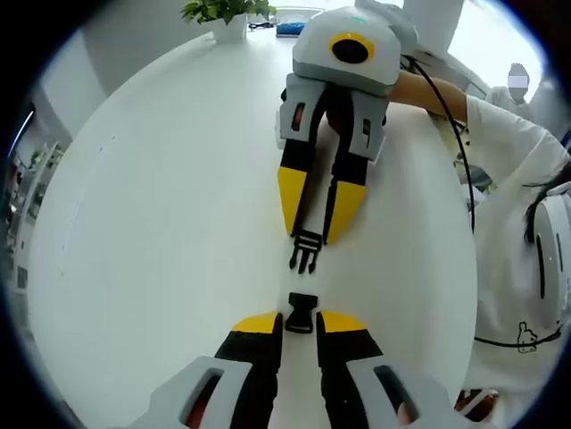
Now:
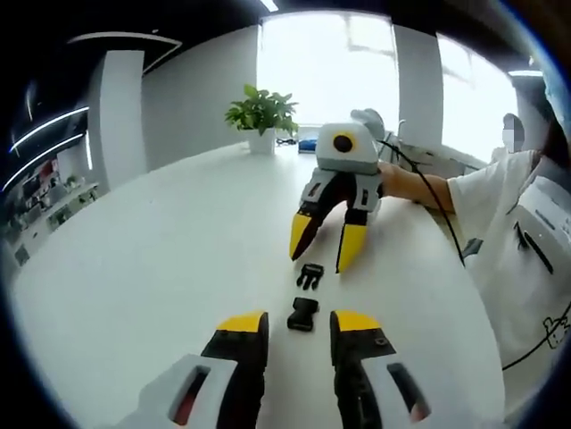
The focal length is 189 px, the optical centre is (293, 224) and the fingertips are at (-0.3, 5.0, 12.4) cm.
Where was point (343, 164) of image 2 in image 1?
[341, 77]
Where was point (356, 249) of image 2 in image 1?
[352, 211]
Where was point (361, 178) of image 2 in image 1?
[361, 98]
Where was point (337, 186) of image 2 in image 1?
[325, 103]
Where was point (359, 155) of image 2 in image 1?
[370, 71]
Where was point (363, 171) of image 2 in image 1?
[368, 89]
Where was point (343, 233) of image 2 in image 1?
[336, 193]
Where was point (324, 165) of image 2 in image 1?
[309, 74]
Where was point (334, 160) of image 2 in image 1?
[328, 69]
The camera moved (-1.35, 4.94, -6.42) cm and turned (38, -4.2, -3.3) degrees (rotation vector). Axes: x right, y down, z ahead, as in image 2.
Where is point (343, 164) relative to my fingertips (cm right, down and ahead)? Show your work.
Match in image 1: (341, 77)
Lens distortion: too large to triangulate
Depth ≈ 20.6 cm
Right of the camera ≈ 5.8 cm
Down from the camera ≈ -6.9 cm
Offset = (right, down, depth) − fingertips = (5.8, -6.9, 20.6) − (-0.3, 5.0, 12.4) = (6.1, -11.9, 8.2) cm
Would the fingertips close on that exact spot? no
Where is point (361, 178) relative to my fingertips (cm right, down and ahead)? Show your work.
Match in image 1: (361, 98)
Lens distortion: too large to triangulate
Depth ≈ 21.0 cm
Right of the camera ≈ 8.1 cm
Down from the camera ≈ -5.5 cm
Offset = (right, down, depth) − fingertips = (8.1, -5.5, 21.0) − (-0.3, 5.0, 12.4) = (8.4, -10.5, 8.6) cm
Would the fingertips close on that exact spot? no
